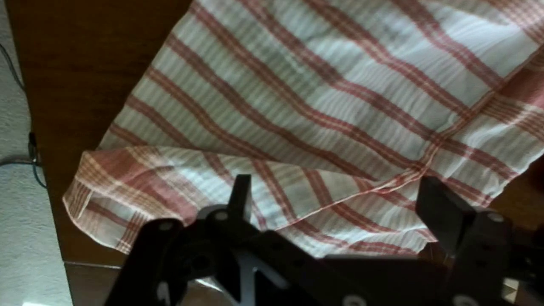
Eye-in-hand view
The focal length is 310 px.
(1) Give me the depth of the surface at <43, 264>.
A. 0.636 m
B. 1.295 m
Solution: B
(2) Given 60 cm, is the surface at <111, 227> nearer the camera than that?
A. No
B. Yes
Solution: B
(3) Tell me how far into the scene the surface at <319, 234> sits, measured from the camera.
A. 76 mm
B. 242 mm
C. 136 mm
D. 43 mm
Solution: B
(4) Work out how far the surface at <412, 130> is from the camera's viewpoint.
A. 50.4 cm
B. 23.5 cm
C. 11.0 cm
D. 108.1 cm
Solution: B
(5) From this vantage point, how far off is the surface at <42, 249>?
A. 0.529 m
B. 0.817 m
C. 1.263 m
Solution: C
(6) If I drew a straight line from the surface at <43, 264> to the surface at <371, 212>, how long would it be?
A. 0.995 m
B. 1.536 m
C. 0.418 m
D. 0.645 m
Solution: B
